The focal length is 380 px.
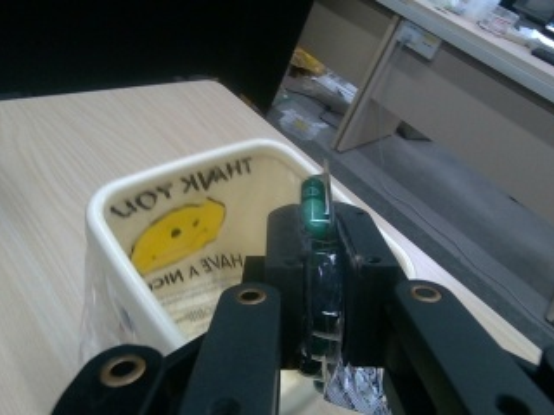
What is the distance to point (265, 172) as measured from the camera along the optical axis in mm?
300

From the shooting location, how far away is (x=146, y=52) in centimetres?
116.5

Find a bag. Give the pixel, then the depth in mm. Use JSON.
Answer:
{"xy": [177, 229], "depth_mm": 277}

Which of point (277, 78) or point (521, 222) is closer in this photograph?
point (277, 78)

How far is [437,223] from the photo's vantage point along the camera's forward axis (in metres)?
1.652

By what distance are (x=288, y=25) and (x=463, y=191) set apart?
1.199 meters

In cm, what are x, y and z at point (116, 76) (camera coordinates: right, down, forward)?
(-48.7, -39.9, 114.6)

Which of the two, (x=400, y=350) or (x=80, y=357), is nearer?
(x=400, y=350)

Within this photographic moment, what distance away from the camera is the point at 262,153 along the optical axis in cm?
28.6

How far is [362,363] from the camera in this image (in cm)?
8.1

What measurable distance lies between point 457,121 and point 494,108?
0.442 feet

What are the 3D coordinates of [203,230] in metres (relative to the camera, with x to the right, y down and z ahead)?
(-0.060, 0.019, 0.307)

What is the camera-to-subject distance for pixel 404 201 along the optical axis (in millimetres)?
1697

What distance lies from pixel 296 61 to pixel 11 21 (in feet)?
5.329

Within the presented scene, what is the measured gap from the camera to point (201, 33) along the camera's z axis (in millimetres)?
1275

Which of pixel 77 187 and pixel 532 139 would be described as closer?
pixel 77 187

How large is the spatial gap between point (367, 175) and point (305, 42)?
743 millimetres

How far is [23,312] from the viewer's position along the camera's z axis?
290 millimetres

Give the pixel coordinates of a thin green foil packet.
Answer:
[314, 211]
